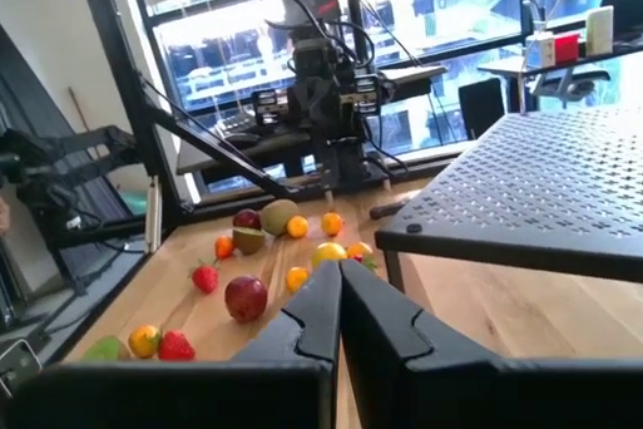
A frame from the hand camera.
Q1. Which way should a virtual pan shift the view, right or left, so that the red strawberry at pixel column 176, row 349 drifts toward the edge?
A1. Right

Q2. If a left-to-right scan line sweeps across the photo, does it pass the gripper after or before the fruit at pixel column 245, row 292?
A2. After

